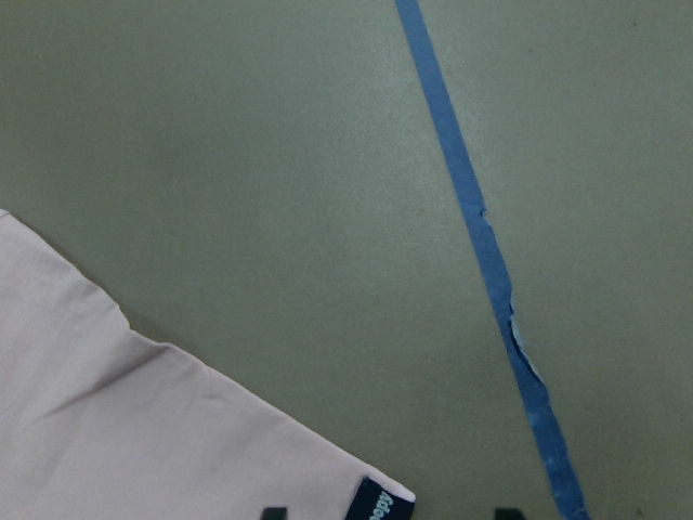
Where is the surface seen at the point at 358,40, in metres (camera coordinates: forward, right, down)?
(0.237, 0.005, -0.103)

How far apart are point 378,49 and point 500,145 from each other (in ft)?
0.24

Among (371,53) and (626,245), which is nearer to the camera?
(626,245)

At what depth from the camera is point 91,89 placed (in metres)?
0.25

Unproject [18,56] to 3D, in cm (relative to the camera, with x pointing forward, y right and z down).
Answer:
(25.8, -17.1, -10.5)

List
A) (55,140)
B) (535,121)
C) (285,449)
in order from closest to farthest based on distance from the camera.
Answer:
(285,449)
(535,121)
(55,140)

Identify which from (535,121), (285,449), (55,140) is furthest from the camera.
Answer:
(55,140)

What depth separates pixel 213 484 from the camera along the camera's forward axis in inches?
7.50

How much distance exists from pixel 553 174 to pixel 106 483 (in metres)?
0.22

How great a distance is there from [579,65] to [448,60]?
57 mm

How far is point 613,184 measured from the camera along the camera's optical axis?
0.670 ft

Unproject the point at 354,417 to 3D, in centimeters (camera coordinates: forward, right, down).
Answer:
(19.2, 0.3, 6.1)

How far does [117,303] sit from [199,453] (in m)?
0.07

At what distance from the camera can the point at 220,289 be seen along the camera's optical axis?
212 mm

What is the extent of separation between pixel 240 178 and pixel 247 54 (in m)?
0.07

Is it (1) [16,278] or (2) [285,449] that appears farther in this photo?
(1) [16,278]

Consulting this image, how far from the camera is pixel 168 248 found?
8.65 inches

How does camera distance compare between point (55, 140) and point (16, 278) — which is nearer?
point (16, 278)

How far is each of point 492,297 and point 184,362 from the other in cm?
12.7

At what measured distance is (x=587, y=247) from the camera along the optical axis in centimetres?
19.9

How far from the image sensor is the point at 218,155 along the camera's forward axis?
0.753ft

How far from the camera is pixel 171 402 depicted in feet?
0.66

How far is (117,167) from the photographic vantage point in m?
0.23
